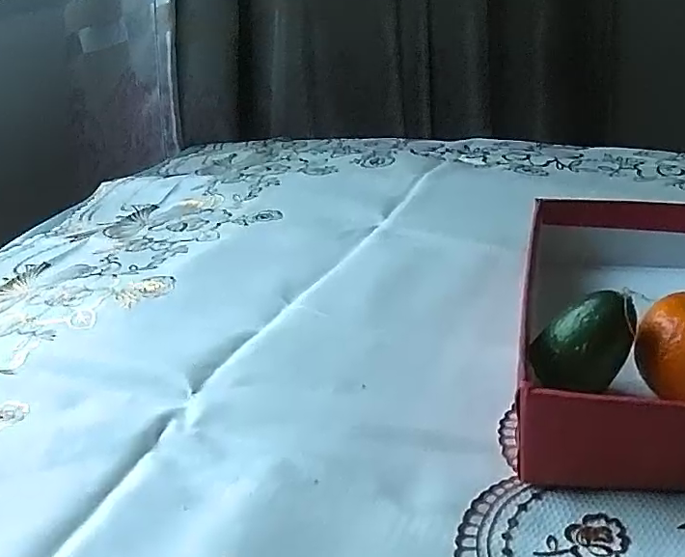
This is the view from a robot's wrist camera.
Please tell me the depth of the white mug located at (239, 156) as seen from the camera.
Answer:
I can't find the white mug in this picture.
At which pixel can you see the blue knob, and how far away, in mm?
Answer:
This photo doesn't show any blue knob.
